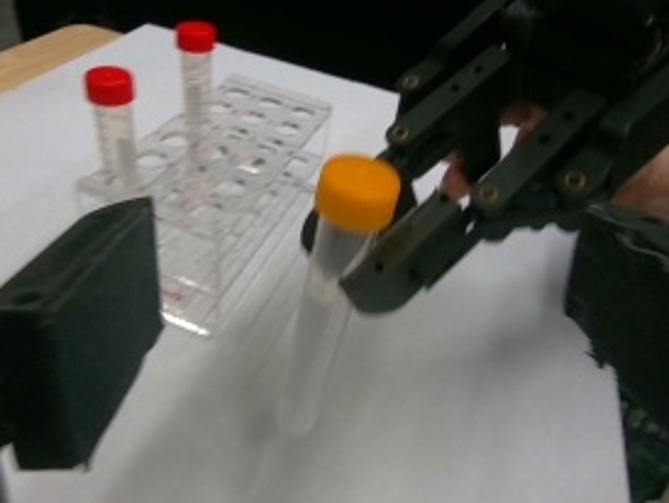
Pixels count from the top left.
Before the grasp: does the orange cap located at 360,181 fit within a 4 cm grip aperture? Yes.
